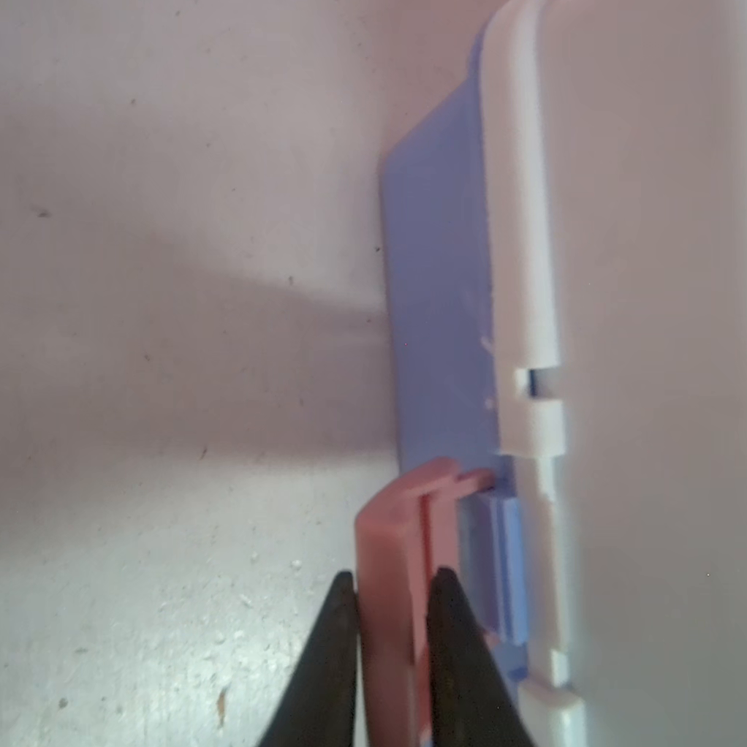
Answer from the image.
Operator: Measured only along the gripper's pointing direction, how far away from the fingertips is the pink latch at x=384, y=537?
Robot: 6 millimeters
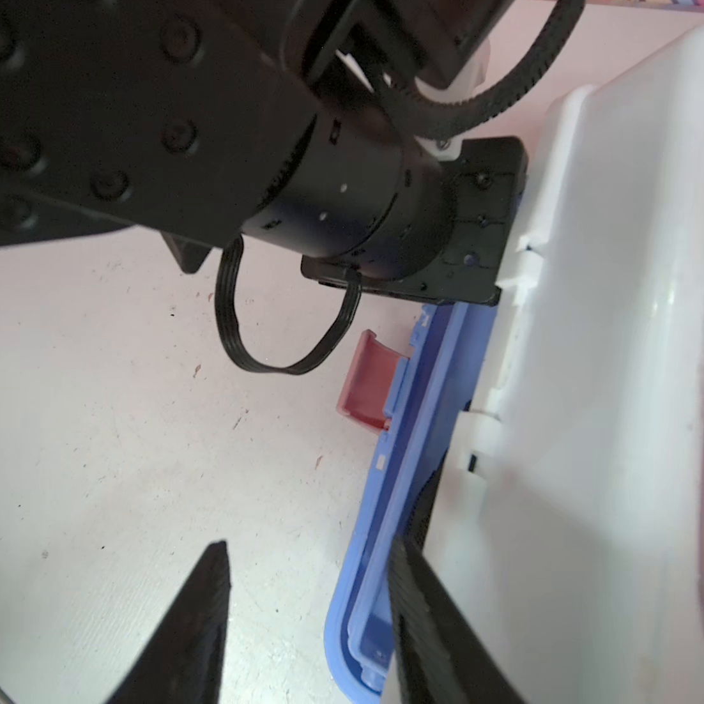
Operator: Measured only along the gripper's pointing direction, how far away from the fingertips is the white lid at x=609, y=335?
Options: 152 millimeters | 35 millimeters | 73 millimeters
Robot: 35 millimeters
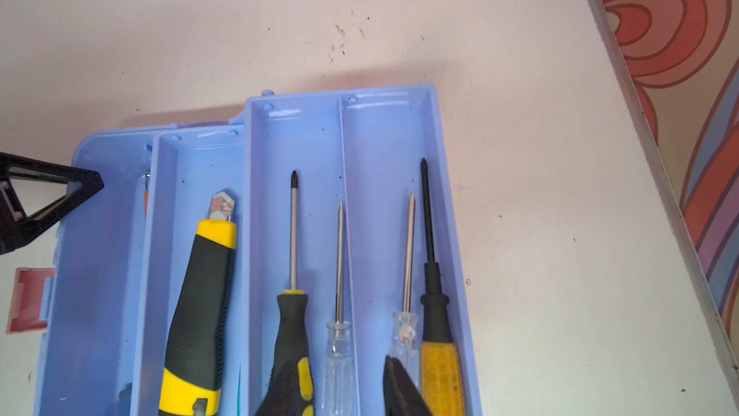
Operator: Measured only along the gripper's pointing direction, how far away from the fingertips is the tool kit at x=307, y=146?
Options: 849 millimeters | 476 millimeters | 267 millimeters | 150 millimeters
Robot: 150 millimeters
